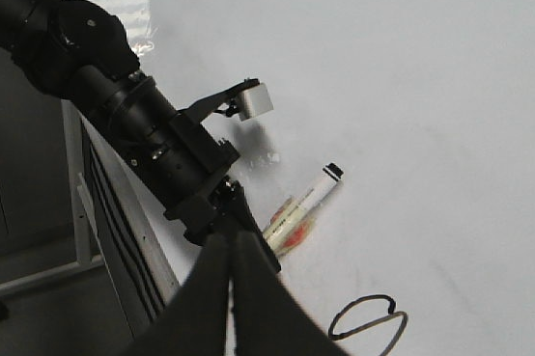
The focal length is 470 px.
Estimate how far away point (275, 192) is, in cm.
40.6
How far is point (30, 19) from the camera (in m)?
0.326
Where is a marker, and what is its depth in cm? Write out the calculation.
Position in the image: (290, 226)
Endpoints: (271, 248), (338, 167)
Apparent size = sqrt((338 - 271)^2 + (248 - 167)^2) = 105 px
True size ≈ 8.3 cm
Depth = focal length * true size / apparent size = 470 * 8.3 / 105 = 37.2 cm
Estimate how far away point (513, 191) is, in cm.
30.3
